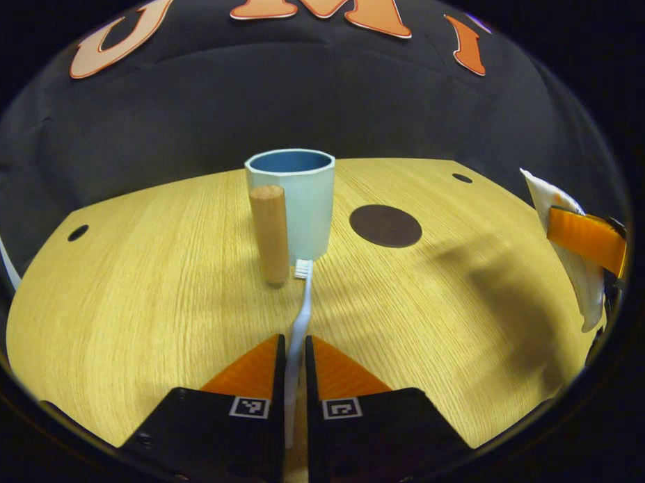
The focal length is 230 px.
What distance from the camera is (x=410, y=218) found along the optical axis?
32.4 cm

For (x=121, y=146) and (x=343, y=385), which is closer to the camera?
(x=343, y=385)

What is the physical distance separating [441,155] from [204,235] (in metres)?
0.674

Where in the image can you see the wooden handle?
(269, 235)

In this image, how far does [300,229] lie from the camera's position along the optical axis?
0.665 ft

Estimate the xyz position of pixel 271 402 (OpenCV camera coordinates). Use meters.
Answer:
(-0.017, 0.074, 0.066)

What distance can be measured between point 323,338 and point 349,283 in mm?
73

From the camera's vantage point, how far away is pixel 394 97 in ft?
1.280

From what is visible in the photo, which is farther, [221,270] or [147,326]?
[221,270]

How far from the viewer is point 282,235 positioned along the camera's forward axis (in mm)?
167

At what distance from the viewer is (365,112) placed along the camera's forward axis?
407mm

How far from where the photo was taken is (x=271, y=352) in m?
0.115

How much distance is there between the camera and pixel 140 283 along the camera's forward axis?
0.195 meters

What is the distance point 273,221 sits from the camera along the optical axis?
0.154 metres

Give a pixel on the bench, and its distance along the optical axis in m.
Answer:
(124, 301), 0.171 m

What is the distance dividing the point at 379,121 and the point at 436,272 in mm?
400

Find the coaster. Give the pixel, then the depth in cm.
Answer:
(385,225), 30.7 cm

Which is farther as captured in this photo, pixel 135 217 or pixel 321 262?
pixel 135 217

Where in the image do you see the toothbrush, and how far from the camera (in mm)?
[302,315], 185 mm

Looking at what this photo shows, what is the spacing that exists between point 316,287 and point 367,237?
10.7 cm

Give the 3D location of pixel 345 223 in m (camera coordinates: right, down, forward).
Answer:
(0.032, -0.028, 0.306)

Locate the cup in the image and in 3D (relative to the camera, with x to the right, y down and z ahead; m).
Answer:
(294, 204), at (-0.023, -0.035, 0.181)
